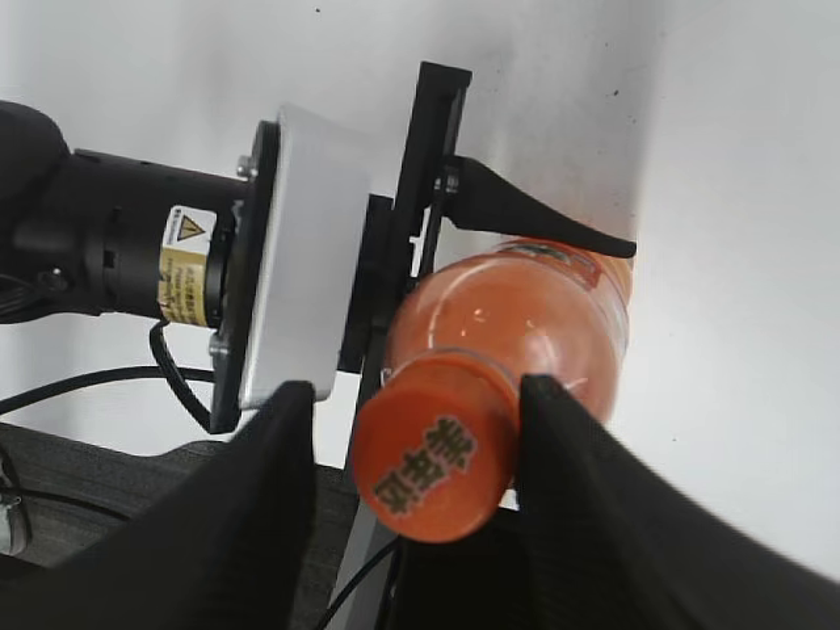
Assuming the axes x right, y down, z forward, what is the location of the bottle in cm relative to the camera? 2.4, 0.4, 14.6
